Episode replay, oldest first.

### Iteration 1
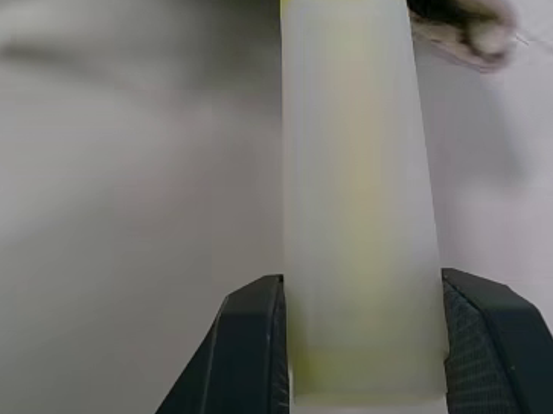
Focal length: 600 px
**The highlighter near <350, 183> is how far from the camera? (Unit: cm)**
I'd estimate 9.2 cm.


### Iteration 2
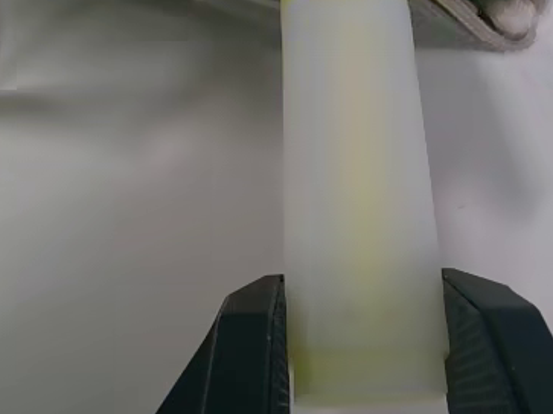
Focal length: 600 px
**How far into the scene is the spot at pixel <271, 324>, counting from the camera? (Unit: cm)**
Estimated at 7.3 cm.

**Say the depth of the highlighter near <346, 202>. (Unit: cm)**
I'd estimate 8.8 cm.


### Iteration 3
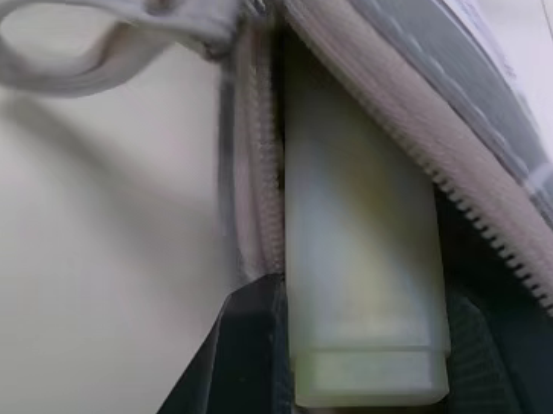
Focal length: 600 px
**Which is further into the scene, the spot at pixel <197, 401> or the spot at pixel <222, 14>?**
The spot at pixel <222, 14> is further.

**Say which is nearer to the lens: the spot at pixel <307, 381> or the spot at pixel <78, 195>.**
The spot at pixel <307, 381> is the nearer one.

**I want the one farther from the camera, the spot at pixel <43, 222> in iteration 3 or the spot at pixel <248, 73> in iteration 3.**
That would be the spot at pixel <43, 222> in iteration 3.

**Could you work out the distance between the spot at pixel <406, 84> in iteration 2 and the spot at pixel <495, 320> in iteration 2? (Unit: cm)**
About 4.3 cm apart.


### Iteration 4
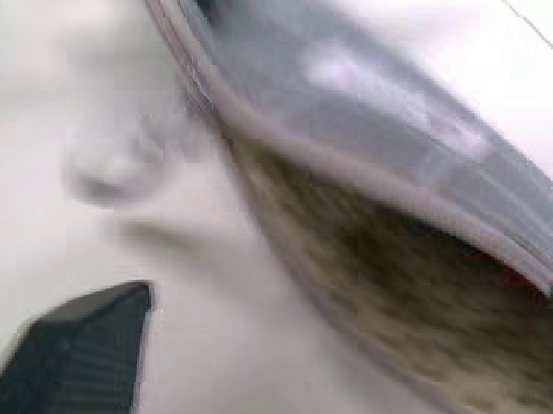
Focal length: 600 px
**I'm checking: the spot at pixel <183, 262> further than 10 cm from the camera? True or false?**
True

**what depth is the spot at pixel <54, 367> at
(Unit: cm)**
Its depth is about 6.7 cm.

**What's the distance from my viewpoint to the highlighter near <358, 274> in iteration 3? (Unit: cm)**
Estimated at 8.4 cm.

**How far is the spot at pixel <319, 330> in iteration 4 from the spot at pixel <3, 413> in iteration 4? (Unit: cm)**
I get 13.9 cm.

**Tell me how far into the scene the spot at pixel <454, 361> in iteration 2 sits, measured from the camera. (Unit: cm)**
7.9 cm.

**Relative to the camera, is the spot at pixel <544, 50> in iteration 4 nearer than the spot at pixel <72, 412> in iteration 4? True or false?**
False

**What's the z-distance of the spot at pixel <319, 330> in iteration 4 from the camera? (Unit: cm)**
Its depth is about 19.3 cm.

